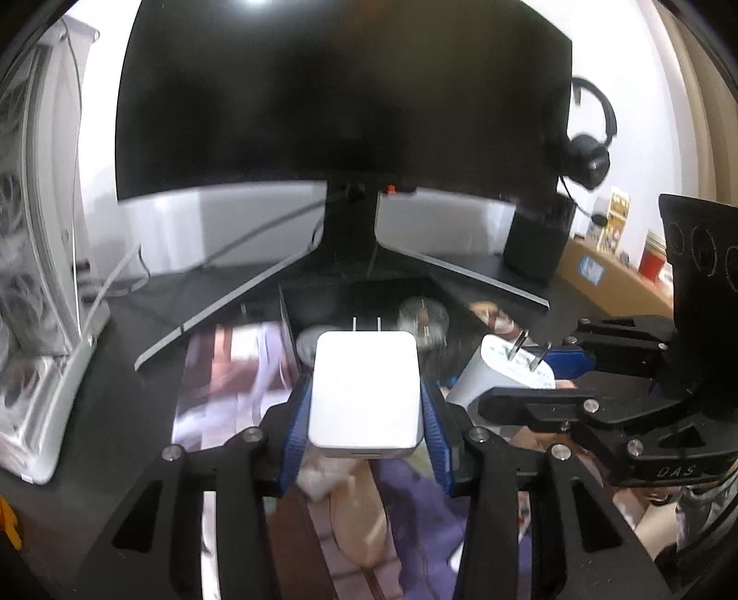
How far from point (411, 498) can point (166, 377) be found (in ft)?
0.840

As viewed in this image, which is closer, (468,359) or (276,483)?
(276,483)

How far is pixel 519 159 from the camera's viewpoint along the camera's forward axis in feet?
1.042

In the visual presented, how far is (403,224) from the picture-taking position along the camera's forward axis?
0.682 m

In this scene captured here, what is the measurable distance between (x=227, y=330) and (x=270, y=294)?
0.095 metres

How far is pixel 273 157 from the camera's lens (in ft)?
0.774

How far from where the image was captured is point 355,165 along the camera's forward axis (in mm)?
267

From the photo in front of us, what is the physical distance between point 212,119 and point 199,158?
4.0 centimetres

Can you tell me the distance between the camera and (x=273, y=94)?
20.0 centimetres

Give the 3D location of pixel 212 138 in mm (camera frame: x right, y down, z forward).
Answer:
(-145, -159, 203)

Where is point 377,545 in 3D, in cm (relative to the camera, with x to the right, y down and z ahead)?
(0.7, 16.0, 14.0)

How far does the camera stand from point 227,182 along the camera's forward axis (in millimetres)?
233

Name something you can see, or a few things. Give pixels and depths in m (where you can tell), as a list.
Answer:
- big monitor (342, 100): 0.224 m
- printed desk mat (230, 378): 0.249 m
- large white charger (366, 393): 0.110 m
- headset (591, 151)

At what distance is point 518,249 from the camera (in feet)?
1.759

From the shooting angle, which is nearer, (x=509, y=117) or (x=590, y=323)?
(x=590, y=323)

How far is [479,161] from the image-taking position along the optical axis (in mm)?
304

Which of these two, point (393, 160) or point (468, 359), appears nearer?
point (468, 359)

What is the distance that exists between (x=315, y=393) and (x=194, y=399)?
0.606 feet
